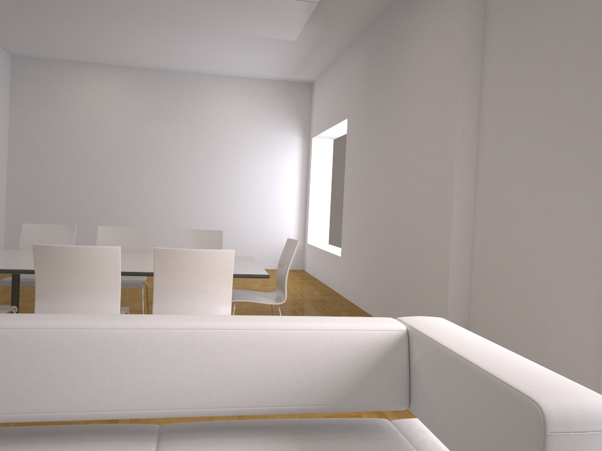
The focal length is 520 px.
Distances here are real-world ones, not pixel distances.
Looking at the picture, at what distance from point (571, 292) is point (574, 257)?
0.21 meters

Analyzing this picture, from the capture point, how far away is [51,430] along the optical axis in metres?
1.52

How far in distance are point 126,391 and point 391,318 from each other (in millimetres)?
844

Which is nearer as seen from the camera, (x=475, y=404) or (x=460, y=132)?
(x=475, y=404)

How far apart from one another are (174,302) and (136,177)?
6514 mm

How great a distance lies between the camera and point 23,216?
8.86m

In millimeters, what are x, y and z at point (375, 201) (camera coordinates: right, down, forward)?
(849, -147, 5950)

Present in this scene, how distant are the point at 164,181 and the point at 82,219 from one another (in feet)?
5.03

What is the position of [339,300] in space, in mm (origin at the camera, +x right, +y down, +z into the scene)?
(498, 1118, 6742)

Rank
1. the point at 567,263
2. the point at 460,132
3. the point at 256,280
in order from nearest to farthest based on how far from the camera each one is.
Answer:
the point at 567,263 < the point at 460,132 < the point at 256,280

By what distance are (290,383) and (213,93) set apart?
8463mm

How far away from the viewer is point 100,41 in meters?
7.74

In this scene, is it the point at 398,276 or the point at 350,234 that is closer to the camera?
the point at 398,276

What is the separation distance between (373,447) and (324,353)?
0.98ft

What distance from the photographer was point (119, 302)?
3.11 metres

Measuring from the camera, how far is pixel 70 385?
1411mm

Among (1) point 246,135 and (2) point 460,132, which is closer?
(2) point 460,132

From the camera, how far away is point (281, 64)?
8506 millimetres

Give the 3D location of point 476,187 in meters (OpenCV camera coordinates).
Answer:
(1.39, -0.22, 4.13)

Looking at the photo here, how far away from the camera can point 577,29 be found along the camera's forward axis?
308cm

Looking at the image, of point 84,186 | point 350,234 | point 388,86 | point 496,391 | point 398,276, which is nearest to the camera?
point 496,391

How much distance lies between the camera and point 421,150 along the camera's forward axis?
4762 millimetres

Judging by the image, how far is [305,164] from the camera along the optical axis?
976 cm
